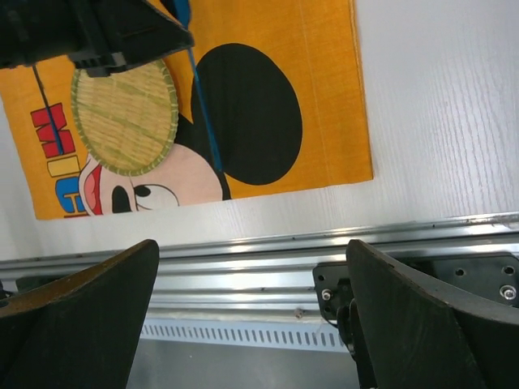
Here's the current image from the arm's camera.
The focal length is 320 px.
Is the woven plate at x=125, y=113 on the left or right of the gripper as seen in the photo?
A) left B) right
A)
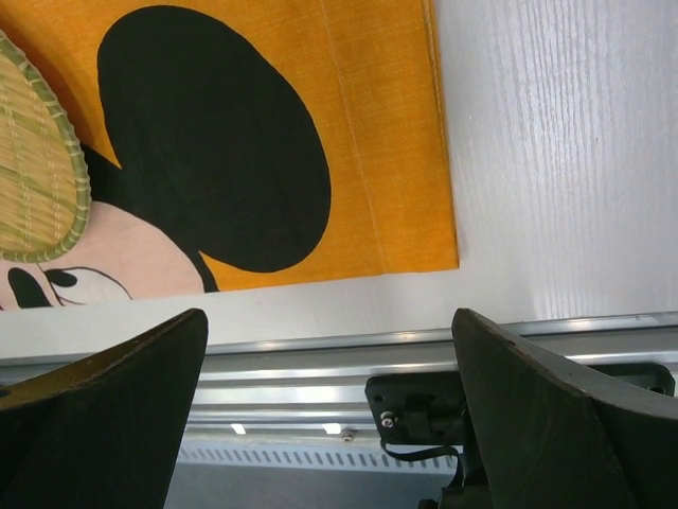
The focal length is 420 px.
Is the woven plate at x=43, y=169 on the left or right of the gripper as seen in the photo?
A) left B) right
A)
